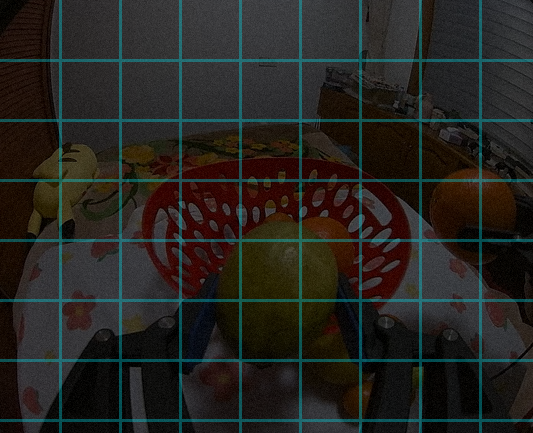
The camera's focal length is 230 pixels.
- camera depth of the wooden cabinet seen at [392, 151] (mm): 1397
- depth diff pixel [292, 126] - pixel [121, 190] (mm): 602
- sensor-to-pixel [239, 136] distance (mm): 1270
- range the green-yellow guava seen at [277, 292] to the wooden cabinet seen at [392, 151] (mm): 1652
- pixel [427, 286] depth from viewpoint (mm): 253
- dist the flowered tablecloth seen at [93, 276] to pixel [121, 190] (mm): 709
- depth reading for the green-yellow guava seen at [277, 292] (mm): 84
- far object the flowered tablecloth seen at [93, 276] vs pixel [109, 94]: pixel [109, 94]
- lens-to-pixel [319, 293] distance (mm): 87
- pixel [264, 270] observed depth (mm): 88
